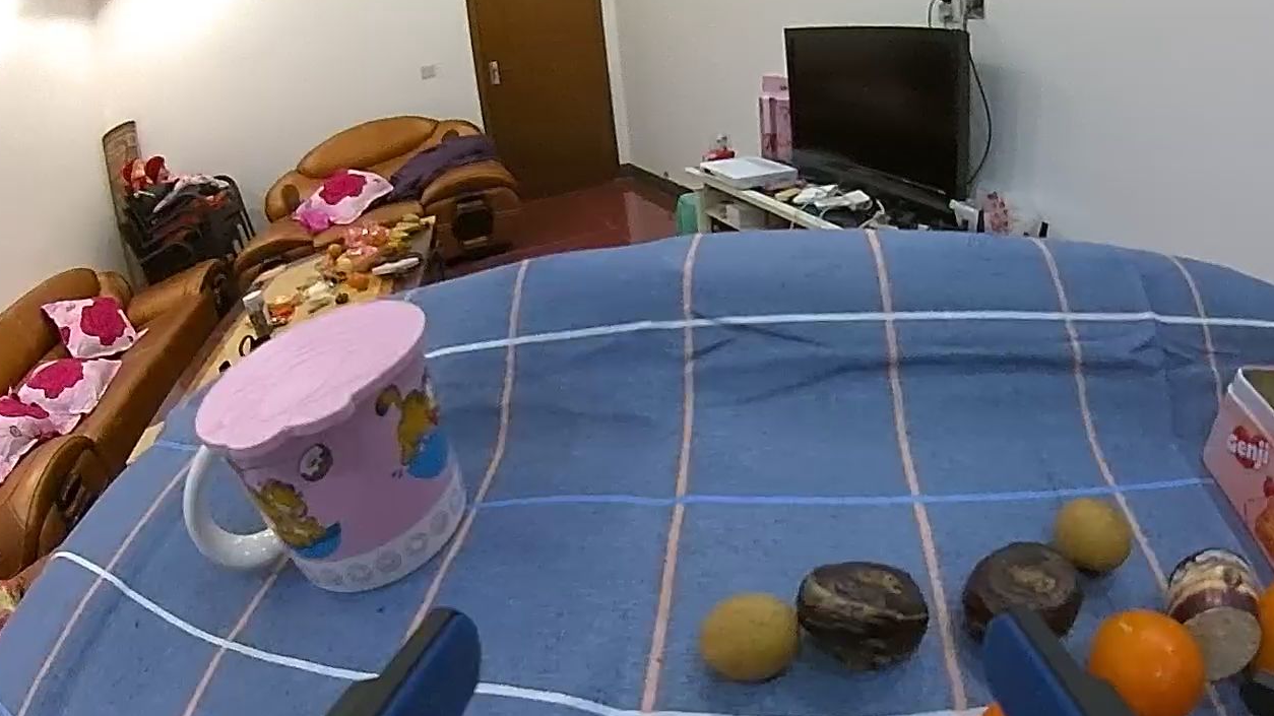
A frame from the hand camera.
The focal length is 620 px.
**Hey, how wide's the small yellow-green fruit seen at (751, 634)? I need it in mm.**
approx. 27 mm

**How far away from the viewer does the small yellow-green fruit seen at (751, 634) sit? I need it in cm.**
approx. 16.5 cm

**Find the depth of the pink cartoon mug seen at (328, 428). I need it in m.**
approx. 0.170 m

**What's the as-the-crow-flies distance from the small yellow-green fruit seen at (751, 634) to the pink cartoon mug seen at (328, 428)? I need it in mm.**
approx. 146 mm

